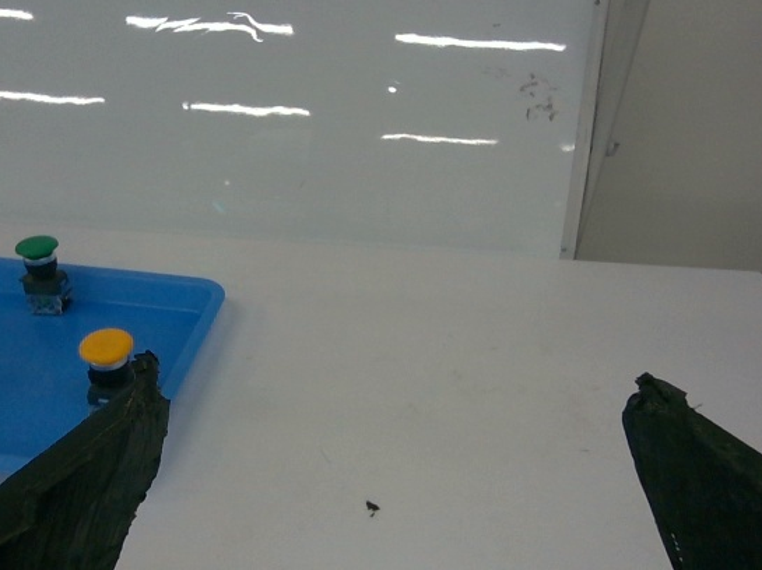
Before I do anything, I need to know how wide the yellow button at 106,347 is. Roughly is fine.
That'd be about 0.04 m.
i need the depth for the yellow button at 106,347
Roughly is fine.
Approximately 0.41 m.
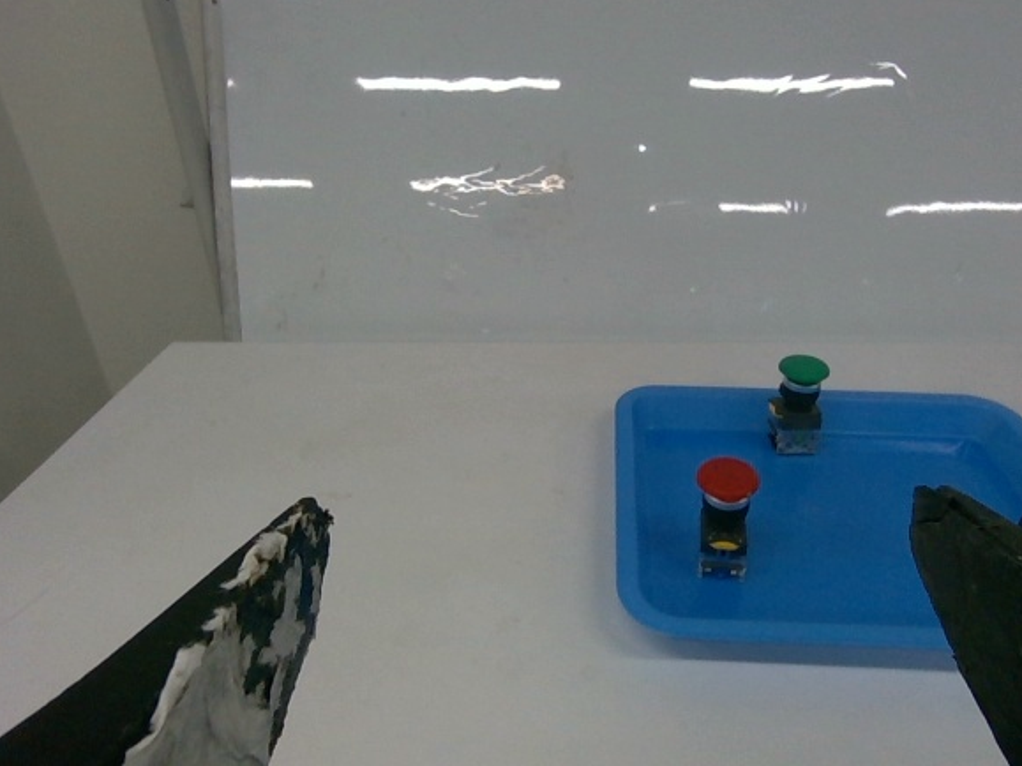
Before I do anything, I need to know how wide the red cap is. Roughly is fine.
That'd be about 0.04 m.
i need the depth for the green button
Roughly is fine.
Approximately 0.54 m.
